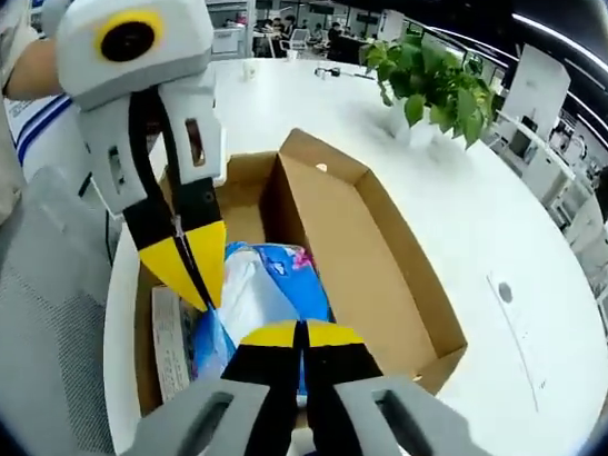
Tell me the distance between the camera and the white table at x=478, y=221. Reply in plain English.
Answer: I'd say 0.39 metres.
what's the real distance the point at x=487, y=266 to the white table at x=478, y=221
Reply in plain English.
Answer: Roughly 0.12 metres in a straight line.
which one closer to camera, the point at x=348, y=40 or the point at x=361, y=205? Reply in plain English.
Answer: The point at x=361, y=205, by the look of it.
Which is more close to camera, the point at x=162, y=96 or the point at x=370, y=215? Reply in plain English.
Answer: I'd say the point at x=162, y=96.
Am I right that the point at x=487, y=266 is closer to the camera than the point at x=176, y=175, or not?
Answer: No.
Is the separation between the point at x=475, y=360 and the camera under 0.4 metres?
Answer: Yes.
